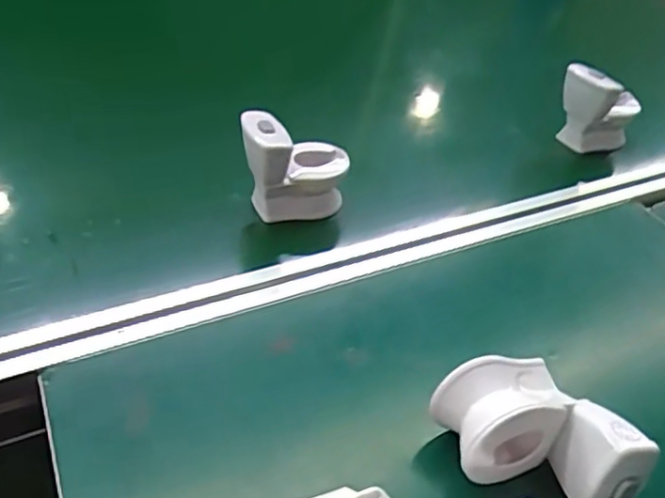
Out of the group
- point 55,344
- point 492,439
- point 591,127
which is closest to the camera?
point 492,439

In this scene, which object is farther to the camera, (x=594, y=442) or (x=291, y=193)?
(x=291, y=193)

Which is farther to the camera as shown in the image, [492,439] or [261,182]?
[261,182]

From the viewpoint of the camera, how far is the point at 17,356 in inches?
17.48

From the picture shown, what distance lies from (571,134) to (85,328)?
0.585 metres

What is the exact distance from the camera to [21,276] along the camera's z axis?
1470 mm

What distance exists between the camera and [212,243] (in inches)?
46.43

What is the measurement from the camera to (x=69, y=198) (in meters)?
1.348

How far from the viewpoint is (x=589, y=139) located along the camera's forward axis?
73.8 cm

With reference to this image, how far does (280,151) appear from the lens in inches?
21.02

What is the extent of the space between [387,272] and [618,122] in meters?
0.387

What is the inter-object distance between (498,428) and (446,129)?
240.1 centimetres

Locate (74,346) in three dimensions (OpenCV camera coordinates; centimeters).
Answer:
(-18.6, 7.0, 45.5)

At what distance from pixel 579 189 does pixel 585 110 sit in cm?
9.7

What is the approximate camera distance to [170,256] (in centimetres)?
119.8

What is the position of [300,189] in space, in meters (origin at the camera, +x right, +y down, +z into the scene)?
(-0.030, -0.056, 0.587)

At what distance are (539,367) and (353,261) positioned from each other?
188 mm

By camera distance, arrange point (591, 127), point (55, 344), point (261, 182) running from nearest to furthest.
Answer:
point (55, 344)
point (261, 182)
point (591, 127)

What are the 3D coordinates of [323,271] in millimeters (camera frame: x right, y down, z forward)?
(-8, 19, 549)

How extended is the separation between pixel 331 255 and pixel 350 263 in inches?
0.77

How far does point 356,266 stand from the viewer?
0.555m

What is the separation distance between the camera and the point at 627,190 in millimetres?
696

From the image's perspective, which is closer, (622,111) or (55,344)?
(55,344)
